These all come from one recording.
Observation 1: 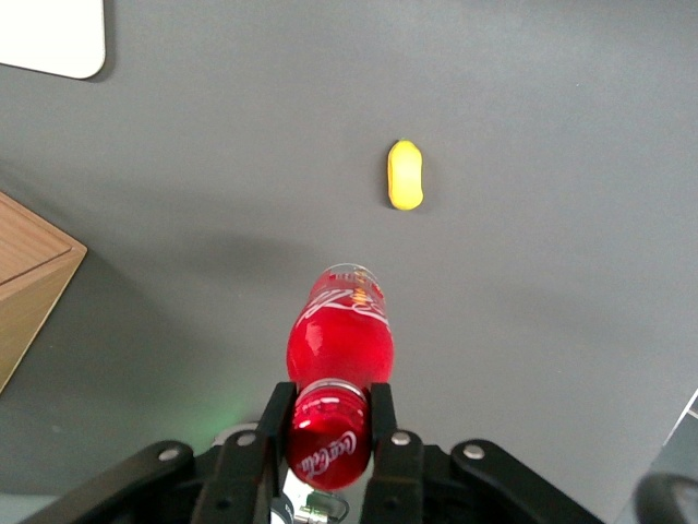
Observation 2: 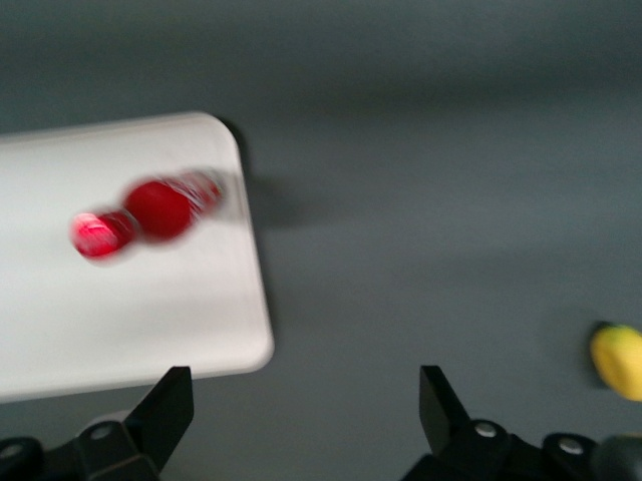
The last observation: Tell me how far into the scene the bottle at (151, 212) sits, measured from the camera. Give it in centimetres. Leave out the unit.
24.7
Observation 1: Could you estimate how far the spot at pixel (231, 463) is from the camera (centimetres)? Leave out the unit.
9.9
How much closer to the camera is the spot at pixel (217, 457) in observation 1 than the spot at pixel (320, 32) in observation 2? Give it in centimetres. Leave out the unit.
24.5
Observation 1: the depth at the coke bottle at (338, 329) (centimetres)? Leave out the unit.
18.0
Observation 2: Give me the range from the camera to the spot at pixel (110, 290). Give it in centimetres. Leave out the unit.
39.6
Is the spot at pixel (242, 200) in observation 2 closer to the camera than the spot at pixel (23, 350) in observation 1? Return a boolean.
true
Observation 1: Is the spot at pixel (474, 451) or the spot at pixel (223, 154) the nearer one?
spot at pixel (474, 451)
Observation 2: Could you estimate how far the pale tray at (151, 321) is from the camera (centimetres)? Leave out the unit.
40.5
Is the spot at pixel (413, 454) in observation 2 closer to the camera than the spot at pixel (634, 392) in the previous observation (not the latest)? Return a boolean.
true
